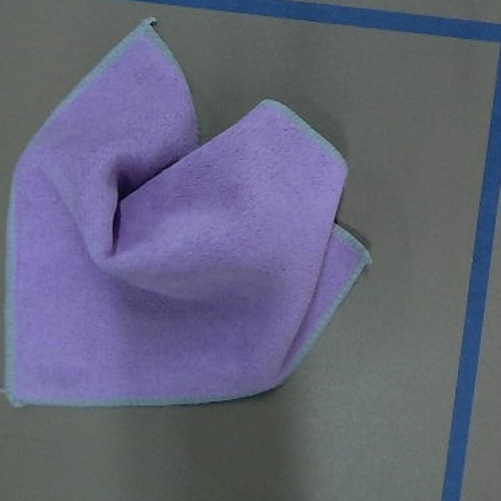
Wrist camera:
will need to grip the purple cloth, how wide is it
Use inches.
7.2
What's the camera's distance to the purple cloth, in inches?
11.1
